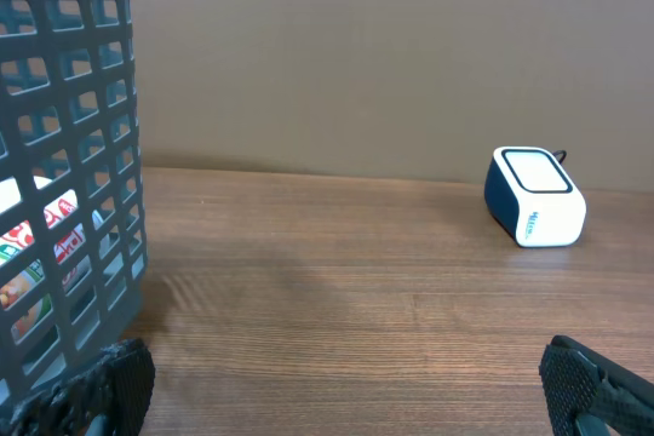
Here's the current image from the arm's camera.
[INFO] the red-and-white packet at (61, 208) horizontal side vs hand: Left.
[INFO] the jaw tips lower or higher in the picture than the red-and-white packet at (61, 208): Lower.
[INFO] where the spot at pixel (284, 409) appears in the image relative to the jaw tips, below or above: Below.
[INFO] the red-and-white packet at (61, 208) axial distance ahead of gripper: 124 millimetres.
